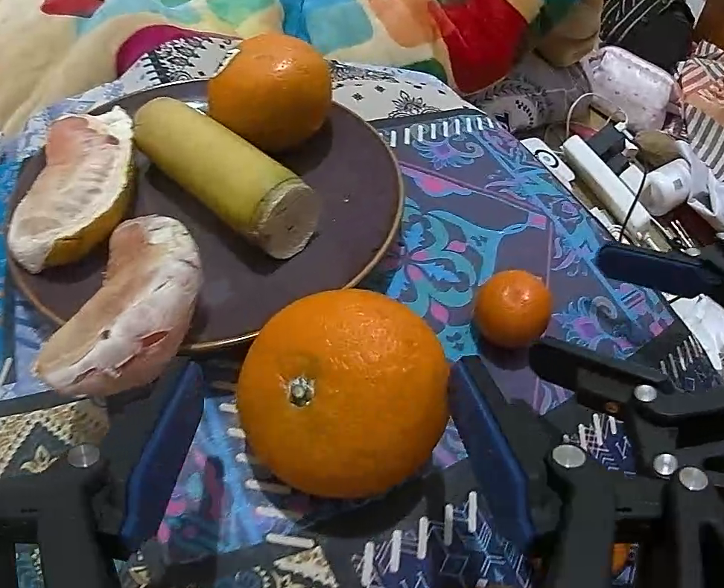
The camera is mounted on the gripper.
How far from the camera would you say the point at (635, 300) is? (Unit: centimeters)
It's 22.1cm away.
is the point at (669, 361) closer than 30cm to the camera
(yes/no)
yes
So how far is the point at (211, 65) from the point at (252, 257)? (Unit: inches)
Somewhere around 10.0in.
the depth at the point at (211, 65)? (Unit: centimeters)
Its depth is about 34.7cm.
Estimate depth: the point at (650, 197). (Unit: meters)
Roughly 0.586m from the viewpoint.
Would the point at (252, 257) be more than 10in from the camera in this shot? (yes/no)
no
